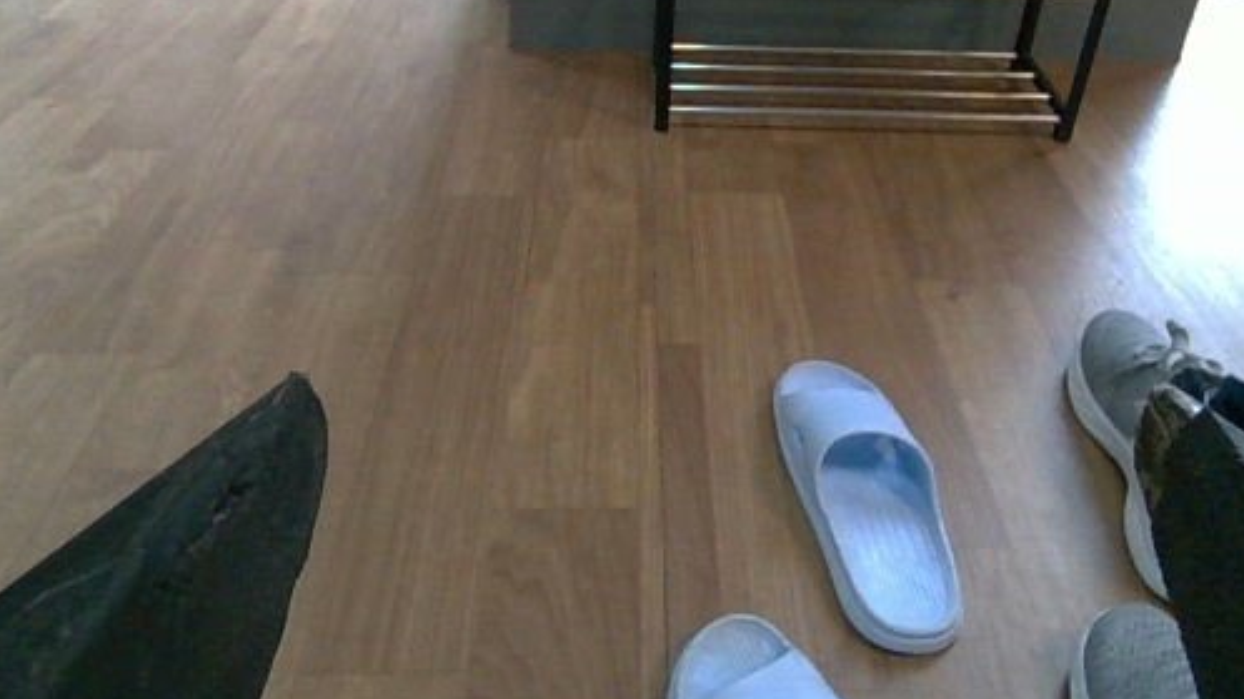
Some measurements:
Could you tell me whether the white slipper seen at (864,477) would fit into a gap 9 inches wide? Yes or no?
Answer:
yes
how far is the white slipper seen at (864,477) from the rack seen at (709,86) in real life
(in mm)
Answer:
673 millimetres
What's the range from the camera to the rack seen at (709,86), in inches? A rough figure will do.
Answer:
51 inches
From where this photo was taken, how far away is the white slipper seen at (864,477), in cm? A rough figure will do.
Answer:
73 centimetres
